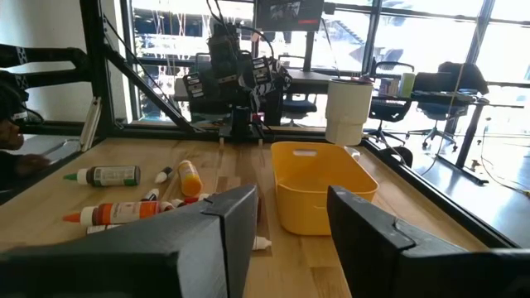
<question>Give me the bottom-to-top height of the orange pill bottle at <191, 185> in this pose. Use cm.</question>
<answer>3.5</answer>
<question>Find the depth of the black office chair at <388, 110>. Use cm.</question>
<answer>299.1</answer>
